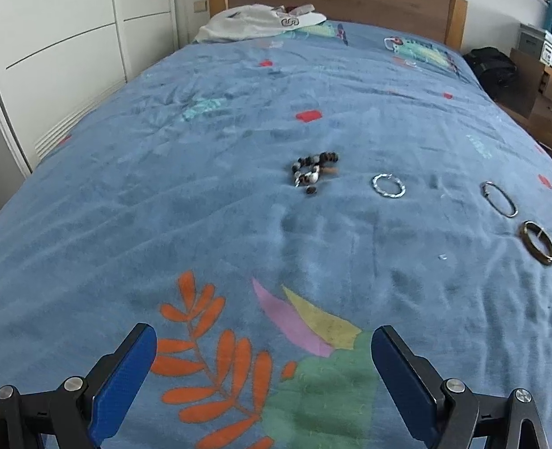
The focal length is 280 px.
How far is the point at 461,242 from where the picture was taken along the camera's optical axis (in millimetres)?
245

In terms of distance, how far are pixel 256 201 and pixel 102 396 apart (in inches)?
9.08

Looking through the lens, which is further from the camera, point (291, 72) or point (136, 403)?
point (291, 72)

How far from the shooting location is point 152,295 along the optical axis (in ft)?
0.668

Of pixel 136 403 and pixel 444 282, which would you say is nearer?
pixel 136 403

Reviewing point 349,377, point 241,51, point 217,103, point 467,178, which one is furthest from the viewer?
point 241,51

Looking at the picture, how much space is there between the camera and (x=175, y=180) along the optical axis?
0.299 metres

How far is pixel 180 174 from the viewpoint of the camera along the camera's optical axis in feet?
1.003

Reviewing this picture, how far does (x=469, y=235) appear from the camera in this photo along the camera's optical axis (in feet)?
0.827

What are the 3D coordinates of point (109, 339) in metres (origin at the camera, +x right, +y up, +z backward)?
(-0.133, -0.089, -0.176)

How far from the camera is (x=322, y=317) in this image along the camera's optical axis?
0.194 metres

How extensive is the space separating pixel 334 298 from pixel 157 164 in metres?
0.266

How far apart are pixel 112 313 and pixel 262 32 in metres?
1.232

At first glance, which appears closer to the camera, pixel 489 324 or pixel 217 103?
pixel 489 324

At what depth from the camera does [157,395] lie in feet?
0.493

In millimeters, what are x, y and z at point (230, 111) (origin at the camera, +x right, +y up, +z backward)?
(-73, 189, -427)

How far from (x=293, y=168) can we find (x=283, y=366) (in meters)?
0.212

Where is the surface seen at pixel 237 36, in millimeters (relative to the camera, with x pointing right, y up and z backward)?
(-155, 825, -993)

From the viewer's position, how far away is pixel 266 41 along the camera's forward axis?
93.8 centimetres

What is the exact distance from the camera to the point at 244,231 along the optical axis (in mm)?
247

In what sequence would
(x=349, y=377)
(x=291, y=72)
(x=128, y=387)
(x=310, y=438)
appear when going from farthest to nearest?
(x=291, y=72)
(x=349, y=377)
(x=310, y=438)
(x=128, y=387)

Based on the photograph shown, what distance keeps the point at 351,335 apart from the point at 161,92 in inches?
23.58

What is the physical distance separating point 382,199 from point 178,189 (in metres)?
0.221
